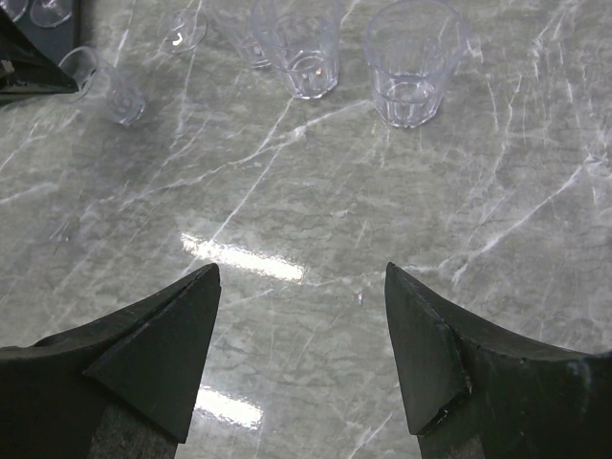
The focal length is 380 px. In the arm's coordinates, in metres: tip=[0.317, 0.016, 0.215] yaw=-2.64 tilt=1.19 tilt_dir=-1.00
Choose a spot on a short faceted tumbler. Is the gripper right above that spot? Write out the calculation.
Short faceted tumbler: at (296, 32)
Spot straight below the gripper: (348, 314)
Offset right in the image ≈ -0.053 m
Offset up in the image ≈ 0.324 m
Image right, in the arm's axes = (cos(yaw), sin(yaw)) = (cos(-2.64), sin(-2.64)) = (-0.877, -0.481)
Image up, in the arm's axes = (-sin(yaw), cos(yaw)) = (0.481, -0.877)
Move = offset right × image right + offset up × image up = -0.053 × (-0.877, -0.481) + 0.324 × (0.481, -0.877) = (0.202, -0.259) m
Goal = tip + move = (0.317, 0.016) + (0.202, -0.259) = (0.519, -0.243) m
Length of the move = √(0.202² + (-0.259)²) = 0.328 m
Lined up (within 0.02 m)? 0.328 ≥ 0.02, so no
